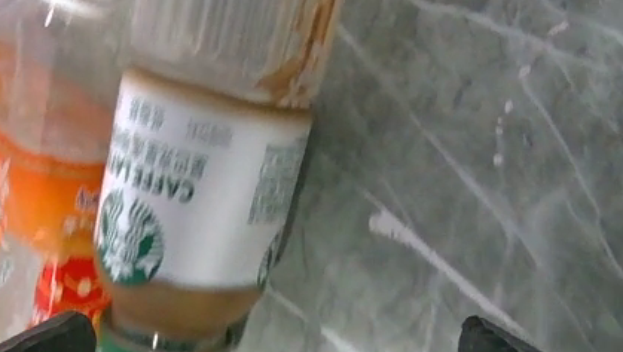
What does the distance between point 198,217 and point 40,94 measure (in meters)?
0.073

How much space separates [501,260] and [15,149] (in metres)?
0.141

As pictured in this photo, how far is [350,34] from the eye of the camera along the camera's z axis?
0.189 meters

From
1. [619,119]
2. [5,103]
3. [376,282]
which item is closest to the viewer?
[619,119]

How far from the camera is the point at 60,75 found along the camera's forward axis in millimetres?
198

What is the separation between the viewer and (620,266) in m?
0.147

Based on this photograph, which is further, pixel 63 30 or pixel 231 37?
pixel 63 30

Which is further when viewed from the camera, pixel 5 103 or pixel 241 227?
pixel 5 103

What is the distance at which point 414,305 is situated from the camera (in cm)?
17.6

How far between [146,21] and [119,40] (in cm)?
4.4

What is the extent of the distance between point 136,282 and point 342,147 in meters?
0.070

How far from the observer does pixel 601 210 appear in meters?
0.149

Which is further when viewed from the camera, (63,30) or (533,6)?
(63,30)

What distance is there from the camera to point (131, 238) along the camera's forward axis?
0.164m

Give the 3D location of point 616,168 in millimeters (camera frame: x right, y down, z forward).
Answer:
(69, -1, 148)

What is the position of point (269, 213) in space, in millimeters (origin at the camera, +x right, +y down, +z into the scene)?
(-11, 10, 170)

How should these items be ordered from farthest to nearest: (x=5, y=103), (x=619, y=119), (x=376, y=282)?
(x=5, y=103)
(x=376, y=282)
(x=619, y=119)

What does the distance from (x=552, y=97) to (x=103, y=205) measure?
0.118 meters

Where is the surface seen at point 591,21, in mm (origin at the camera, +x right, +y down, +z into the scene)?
(64, -35, 152)

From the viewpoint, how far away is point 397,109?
0.179 meters

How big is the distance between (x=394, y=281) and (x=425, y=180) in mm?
30

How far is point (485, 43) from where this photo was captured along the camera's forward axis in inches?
6.51

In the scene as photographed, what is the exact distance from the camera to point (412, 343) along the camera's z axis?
176 millimetres
